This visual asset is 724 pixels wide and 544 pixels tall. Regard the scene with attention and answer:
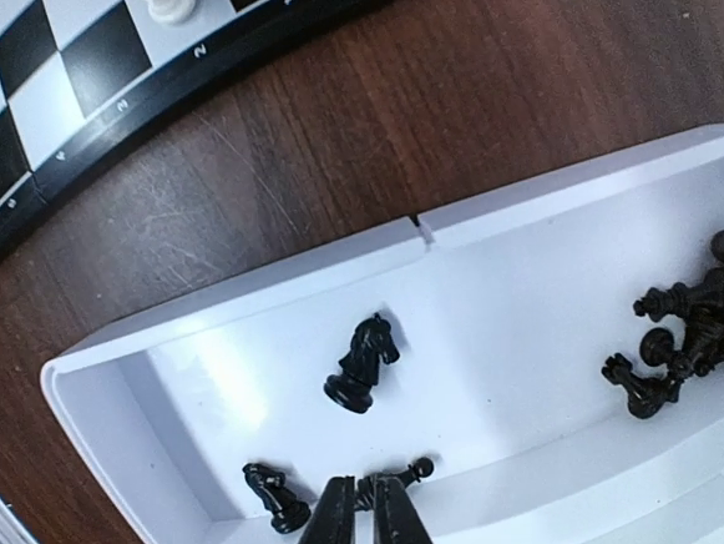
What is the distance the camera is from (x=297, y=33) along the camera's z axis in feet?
0.364

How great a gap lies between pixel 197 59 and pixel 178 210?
0.174 feet

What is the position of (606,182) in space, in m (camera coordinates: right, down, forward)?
(0.061, -0.022, 0.092)

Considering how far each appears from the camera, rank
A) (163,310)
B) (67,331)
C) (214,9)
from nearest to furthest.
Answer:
(214,9), (163,310), (67,331)

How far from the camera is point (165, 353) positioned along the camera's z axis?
5.81 inches

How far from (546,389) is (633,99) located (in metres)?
0.113

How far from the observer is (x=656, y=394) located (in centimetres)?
13.2

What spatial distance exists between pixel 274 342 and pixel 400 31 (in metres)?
0.114

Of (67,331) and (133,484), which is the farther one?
(67,331)

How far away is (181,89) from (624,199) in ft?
0.500

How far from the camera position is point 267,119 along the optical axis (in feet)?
0.429

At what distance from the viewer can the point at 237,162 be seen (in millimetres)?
134

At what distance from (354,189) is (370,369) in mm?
60

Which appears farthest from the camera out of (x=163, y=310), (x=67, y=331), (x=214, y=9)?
(x=67, y=331)

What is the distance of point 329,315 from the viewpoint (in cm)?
14.1

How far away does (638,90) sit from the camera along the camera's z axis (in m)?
0.122

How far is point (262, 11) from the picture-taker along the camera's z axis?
0.107m

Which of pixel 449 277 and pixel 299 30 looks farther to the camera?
pixel 449 277

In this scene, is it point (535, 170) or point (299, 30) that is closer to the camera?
point (299, 30)

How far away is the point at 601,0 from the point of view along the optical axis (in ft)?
0.377

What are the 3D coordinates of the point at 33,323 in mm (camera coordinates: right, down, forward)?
(-151, 24, 153)

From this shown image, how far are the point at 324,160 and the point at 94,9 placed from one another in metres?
0.101

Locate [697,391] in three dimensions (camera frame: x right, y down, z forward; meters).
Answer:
(0.140, 0.050, 0.133)
